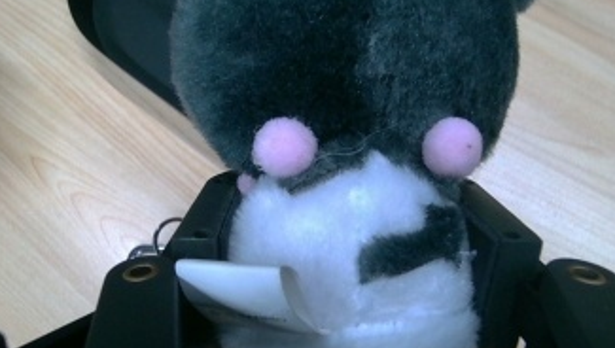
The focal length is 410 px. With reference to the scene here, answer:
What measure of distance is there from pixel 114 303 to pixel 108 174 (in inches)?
10.01

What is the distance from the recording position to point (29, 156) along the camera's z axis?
299 millimetres

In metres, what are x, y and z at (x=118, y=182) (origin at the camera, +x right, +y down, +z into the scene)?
(-0.132, 0.006, 0.286)

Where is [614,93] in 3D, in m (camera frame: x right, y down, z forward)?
(0.192, -0.050, 0.259)

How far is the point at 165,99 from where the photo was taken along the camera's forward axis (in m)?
0.287

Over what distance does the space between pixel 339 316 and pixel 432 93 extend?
0.122ft

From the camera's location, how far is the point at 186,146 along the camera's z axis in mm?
285

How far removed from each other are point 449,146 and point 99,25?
0.328 meters

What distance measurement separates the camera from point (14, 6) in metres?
0.330

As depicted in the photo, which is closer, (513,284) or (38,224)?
(513,284)

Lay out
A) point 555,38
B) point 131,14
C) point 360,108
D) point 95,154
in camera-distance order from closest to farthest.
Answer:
point 360,108, point 555,38, point 95,154, point 131,14

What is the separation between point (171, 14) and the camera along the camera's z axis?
12.12 inches

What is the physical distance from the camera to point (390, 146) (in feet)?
0.219

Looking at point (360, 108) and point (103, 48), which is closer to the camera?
point (360, 108)

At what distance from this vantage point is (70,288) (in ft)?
0.893

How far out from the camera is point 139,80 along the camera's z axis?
11.36 inches

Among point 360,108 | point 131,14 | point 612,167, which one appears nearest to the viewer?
point 360,108

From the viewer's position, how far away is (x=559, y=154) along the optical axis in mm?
255

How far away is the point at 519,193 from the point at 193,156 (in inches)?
8.34

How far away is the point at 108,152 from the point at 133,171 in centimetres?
2.5

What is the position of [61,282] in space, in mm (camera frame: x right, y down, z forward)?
(-167, 74, 274)

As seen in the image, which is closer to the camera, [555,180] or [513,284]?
[513,284]

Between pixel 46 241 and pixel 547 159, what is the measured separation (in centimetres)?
33.6
